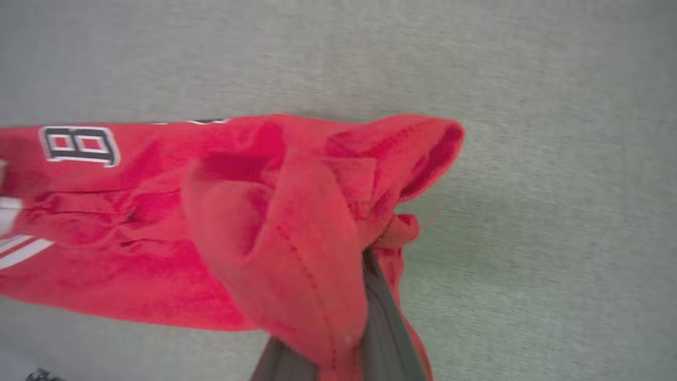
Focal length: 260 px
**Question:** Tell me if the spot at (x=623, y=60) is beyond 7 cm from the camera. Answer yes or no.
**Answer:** yes

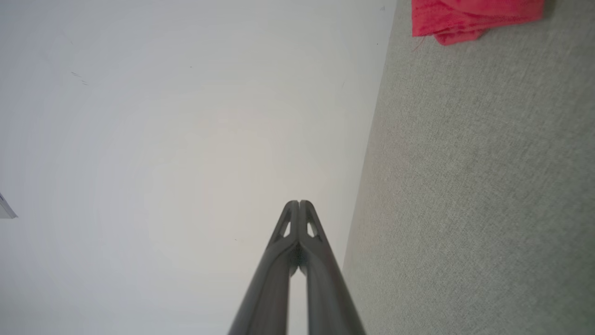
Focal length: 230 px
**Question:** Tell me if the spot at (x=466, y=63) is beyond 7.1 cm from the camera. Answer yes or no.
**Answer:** yes

